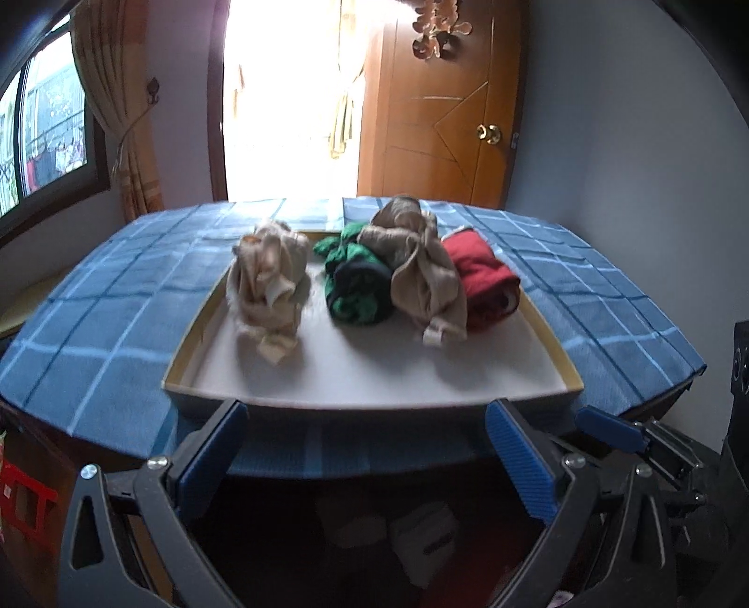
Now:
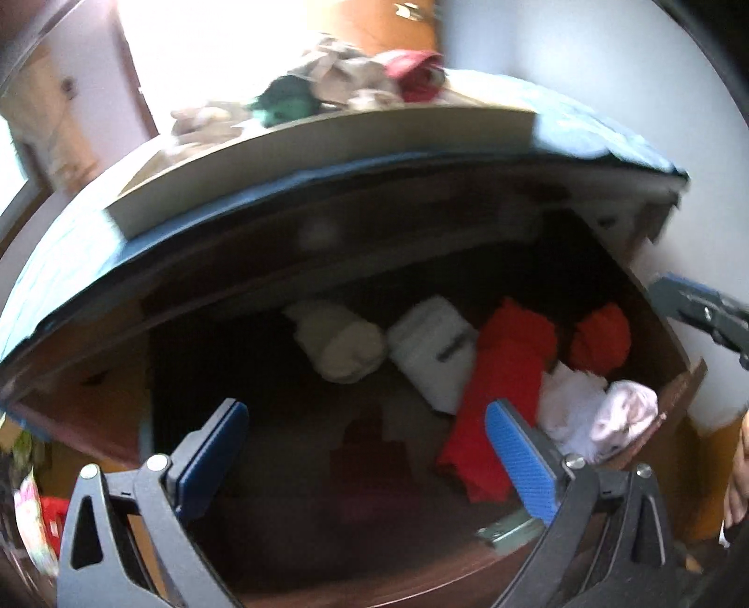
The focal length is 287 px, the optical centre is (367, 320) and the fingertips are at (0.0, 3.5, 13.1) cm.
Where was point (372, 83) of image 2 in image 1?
[447, 305]
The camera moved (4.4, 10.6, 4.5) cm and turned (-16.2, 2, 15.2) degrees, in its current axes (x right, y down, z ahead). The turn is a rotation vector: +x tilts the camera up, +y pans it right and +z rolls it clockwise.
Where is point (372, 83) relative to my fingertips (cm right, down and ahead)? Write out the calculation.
Match in image 1: (447, 305)
Lens distortion: too large to triangulate
Depth ≈ 16.8 cm
Right of the camera ≈ 0.4 cm
Down from the camera ≈ -18.7 cm
Offset = (right, down, depth) − fingertips = (0.4, -18.7, 16.8) − (0.0, 3.5, 13.1) = (0.4, -22.2, 3.7) cm
Would the fingertips close on that exact spot? no
